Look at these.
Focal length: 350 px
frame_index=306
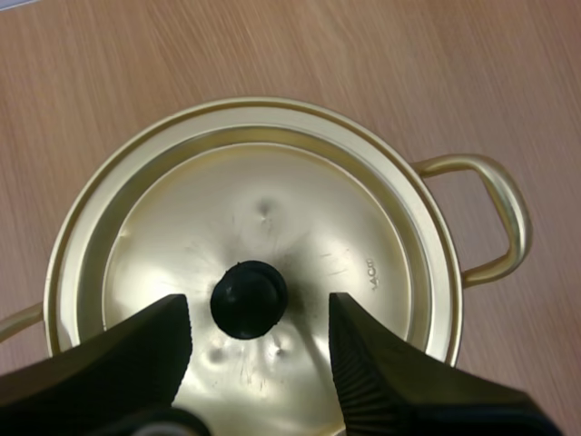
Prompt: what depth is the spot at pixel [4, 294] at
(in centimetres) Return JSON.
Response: {"result_cm": 21.2}

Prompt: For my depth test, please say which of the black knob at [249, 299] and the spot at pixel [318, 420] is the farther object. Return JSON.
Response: {"result": "spot at pixel [318, 420]"}

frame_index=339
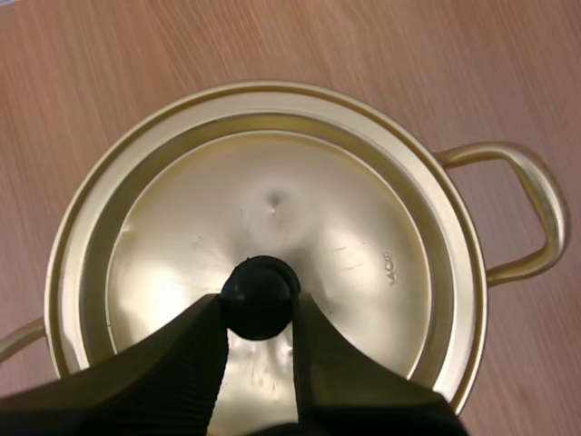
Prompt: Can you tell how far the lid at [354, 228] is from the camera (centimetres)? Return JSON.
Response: {"result_cm": 14.1}

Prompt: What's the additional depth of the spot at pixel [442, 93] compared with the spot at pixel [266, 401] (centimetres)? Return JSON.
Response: {"result_cm": 7.4}

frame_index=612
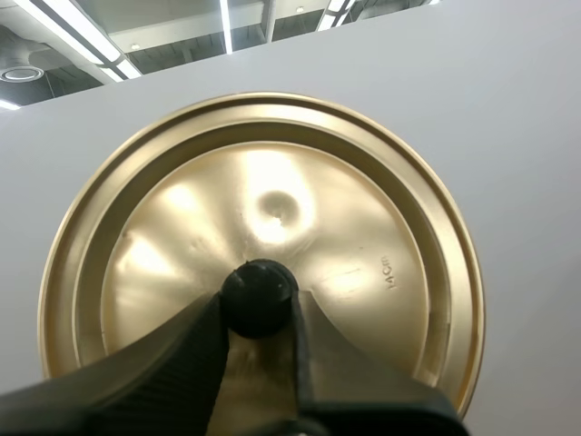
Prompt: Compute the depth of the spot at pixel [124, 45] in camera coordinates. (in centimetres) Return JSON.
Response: {"result_cm": 274.8}

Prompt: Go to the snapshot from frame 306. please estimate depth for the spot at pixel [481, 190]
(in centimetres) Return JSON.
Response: {"result_cm": 22.0}

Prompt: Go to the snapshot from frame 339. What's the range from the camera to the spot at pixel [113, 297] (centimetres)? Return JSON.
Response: {"result_cm": 14.7}

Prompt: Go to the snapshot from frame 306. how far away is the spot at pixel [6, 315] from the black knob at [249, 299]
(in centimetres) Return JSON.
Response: {"result_cm": 18.8}

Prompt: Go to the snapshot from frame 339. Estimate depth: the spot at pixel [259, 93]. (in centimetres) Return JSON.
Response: {"result_cm": 14.2}

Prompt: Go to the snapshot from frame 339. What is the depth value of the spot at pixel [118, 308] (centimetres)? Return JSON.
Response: {"result_cm": 14.6}

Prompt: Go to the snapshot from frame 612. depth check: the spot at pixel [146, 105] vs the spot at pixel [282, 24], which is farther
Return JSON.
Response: {"result": "spot at pixel [282, 24]"}

